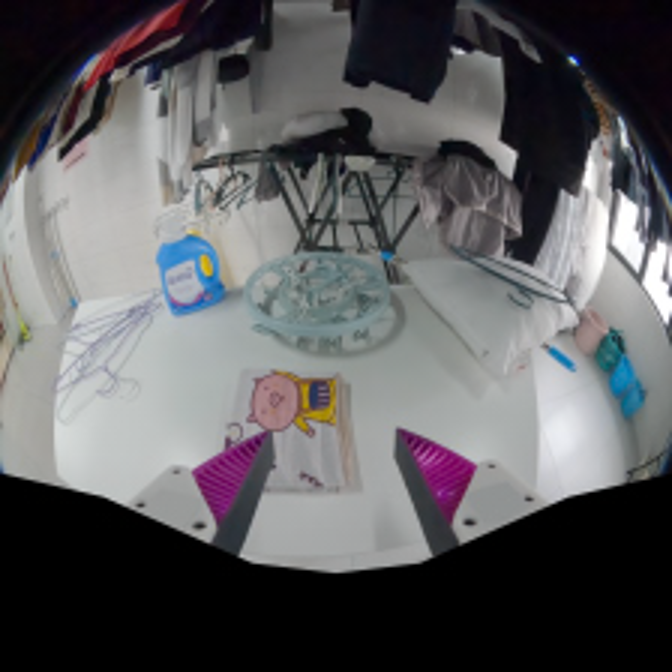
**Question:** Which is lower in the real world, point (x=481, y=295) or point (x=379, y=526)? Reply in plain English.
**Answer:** Point (x=379, y=526) is lower.

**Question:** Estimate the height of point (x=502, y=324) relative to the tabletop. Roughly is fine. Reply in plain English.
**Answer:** It's 11 centimeters up.

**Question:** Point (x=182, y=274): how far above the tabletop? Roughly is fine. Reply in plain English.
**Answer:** Its height is 10 centimeters.

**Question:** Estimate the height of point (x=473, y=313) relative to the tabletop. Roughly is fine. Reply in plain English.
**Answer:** It's 10 centimeters up.

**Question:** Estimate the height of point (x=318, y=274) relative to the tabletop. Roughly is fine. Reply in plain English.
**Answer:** Its height is 6 centimeters.

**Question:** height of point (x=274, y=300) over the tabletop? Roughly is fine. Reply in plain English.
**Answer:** It's 3 centimeters up.

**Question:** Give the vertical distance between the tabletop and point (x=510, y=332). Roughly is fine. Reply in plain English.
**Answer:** Its height is 11 centimeters.

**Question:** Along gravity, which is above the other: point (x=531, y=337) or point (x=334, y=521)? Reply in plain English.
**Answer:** Point (x=531, y=337) is higher.

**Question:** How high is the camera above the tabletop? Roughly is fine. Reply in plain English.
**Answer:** It's 36 centimeters up.

